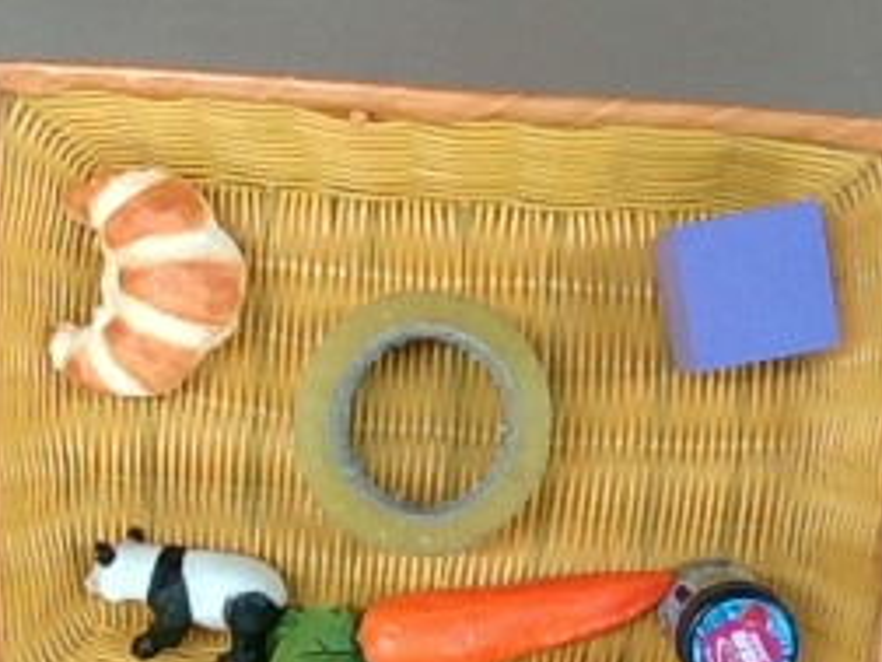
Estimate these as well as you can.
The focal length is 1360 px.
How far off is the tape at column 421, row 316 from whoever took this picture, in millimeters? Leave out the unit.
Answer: 588
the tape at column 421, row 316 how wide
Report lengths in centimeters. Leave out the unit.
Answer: 11.2
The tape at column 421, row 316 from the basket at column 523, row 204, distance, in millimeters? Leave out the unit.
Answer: 77
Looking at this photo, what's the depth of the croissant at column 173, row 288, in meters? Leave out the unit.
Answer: 0.577
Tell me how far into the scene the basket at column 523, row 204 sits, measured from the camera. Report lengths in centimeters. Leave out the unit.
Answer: 61.6
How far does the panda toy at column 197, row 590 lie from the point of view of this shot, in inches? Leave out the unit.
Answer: 24.0
